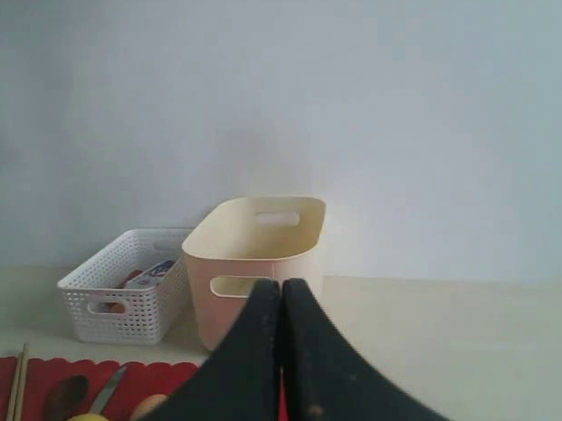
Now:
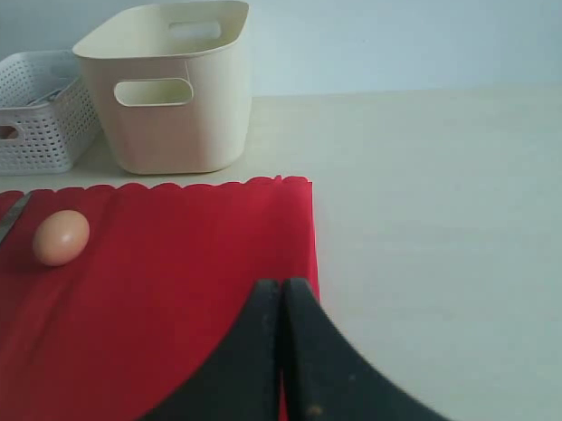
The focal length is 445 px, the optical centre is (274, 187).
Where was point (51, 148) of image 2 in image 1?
[148, 324]
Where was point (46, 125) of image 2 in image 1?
[149, 304]
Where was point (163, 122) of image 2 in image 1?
hidden
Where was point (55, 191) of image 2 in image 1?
[146, 365]
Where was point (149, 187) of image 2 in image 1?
hidden
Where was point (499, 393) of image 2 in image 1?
out of view
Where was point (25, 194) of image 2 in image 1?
[121, 365]
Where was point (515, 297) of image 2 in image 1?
out of view
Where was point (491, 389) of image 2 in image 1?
out of view
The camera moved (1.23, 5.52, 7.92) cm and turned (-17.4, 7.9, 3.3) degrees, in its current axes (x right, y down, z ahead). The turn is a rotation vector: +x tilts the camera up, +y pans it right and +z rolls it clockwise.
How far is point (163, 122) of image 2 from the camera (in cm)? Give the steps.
Same point in image 1: hidden, so can't triangulate
Estimated depth ≈ 47.6 cm
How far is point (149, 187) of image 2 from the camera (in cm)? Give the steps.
Same point in image 1: hidden, so can't triangulate
Estimated depth ≈ 50.3 cm
